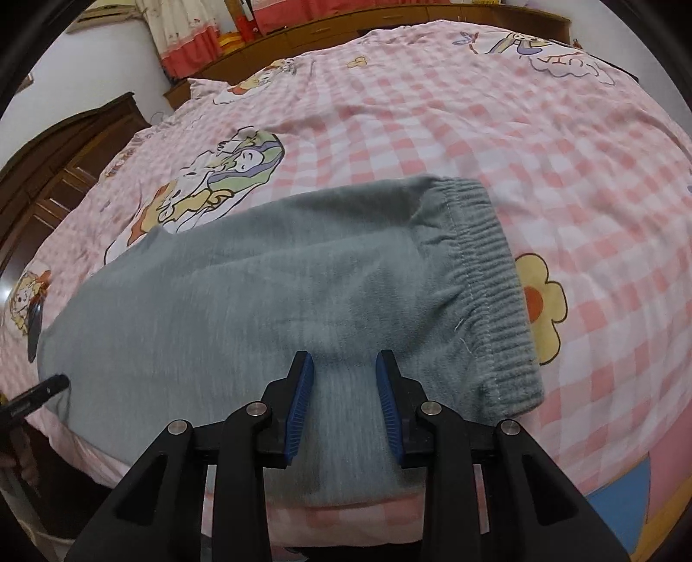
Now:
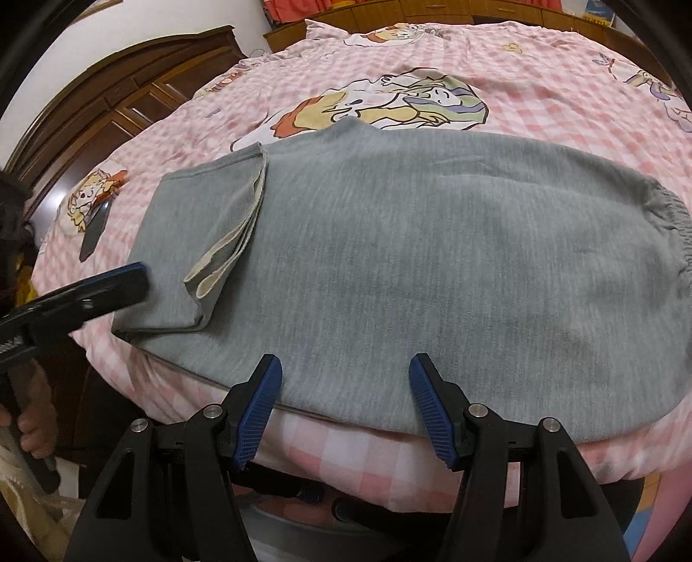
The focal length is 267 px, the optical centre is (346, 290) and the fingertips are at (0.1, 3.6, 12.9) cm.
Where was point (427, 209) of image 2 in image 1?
[167, 312]
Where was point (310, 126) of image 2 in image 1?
[147, 227]
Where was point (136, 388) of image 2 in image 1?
[79, 457]
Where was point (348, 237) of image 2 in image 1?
[133, 345]
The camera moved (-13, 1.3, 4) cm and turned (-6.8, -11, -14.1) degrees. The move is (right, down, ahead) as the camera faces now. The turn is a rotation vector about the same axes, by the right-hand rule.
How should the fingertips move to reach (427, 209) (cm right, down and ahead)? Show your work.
In image 1: (167, 312)
Lens distortion: too large to triangulate
Depth ≈ 13.0 cm
Right of the camera ≈ 4.2 cm
Down from the camera ≈ -4.2 cm
Offset = (right, down, depth) - fingertips = (4.2, -4.2, 13.0) - (0.1, 3.6, 12.9) = (4.1, -7.8, 0.1) cm
Between the fingers? no
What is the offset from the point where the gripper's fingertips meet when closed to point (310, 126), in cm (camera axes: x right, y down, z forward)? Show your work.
In image 1: (147, 227)
Lens distortion: too large to triangulate
Depth ≈ 24.8 cm
Right of the camera ≈ -4.0 cm
Down from the camera ≈ -17.9 cm
Offset = (right, down, depth) - fingertips = (-4.0, -17.9, 24.8) - (0.1, 3.6, 12.9) = (-4.1, -21.5, 11.9) cm
Between the fingers? no
